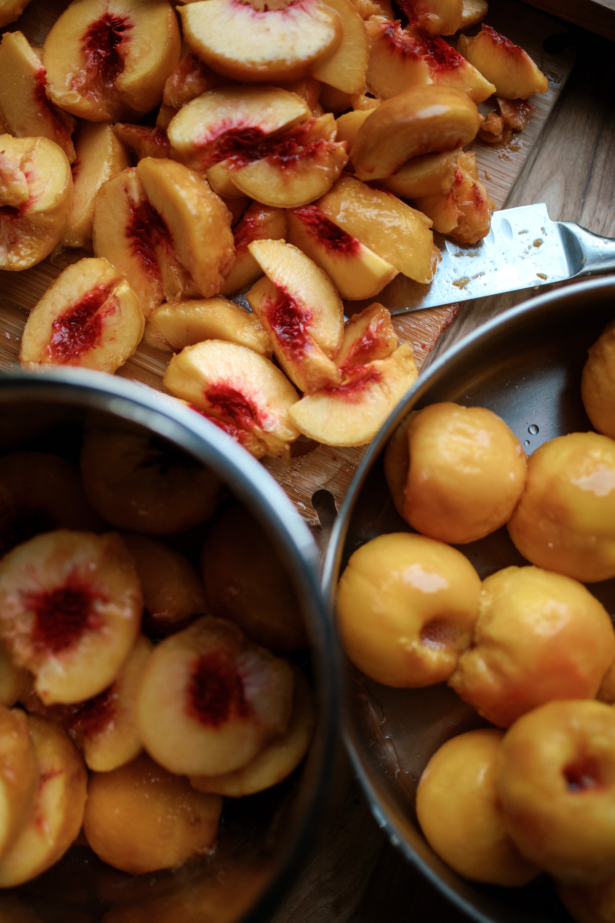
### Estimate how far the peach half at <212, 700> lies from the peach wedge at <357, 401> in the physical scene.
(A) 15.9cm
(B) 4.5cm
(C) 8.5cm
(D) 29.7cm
A

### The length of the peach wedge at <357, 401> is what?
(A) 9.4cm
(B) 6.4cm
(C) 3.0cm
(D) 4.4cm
B

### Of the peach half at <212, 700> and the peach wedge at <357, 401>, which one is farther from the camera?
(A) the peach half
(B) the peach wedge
B

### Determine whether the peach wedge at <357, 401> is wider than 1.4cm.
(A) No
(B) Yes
B

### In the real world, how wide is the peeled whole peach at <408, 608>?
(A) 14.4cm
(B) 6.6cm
B

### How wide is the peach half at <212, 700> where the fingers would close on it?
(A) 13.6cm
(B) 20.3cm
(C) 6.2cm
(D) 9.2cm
C

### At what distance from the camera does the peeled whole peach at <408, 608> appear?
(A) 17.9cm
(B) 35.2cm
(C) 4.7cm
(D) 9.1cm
B

